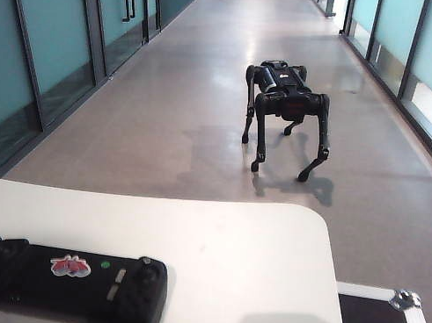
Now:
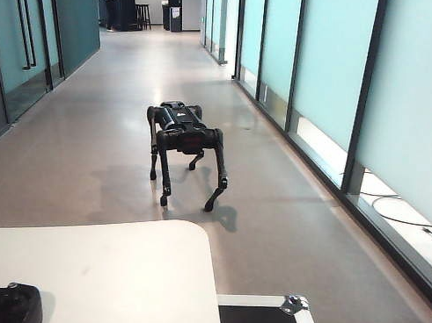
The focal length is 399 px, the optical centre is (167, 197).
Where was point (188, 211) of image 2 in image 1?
[280, 179]
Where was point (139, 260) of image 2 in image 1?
[255, 243]
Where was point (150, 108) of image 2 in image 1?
[250, 67]
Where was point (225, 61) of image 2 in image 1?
[333, 14]
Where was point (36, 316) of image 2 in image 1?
[164, 290]
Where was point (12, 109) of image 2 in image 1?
[110, 62]
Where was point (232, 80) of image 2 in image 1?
[340, 35]
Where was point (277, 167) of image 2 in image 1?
[384, 138]
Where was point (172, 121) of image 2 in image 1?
[273, 83]
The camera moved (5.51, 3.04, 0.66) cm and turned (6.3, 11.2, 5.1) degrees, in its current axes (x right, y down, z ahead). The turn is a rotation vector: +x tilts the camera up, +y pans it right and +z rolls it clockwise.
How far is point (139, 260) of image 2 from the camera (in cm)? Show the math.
Match in image 1: (255, 243)
Lens distortion: small
Corrected for the turn = (255, 243) rotated by (-6.3, -11.2, -5.1) degrees = (182, 282)
Disparity in x = 182 − 139 = 43 px
Pixels from centre = 182 − 167 = 15 px
Depth = (focal length × move right − pixels from centre × move ahead) ÷ disparity = (399 × 5.51 − 15 × 0.66) ÷ 43 = (2198.49 − 9.9) ÷ 43 = 2188.59 ÷ 43 = 50.9 cm
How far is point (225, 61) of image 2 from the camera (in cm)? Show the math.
Match in image 1: (333, 14)
Lens distortion: small
Corrected for the turn = (333, 14) rotated by (-6.3, -11.2, -5.1) degrees = (229, 64)
Disparity in x = 229 − 225 = 4 px, too small to triangulate
Depth ≈ 543.7 cm
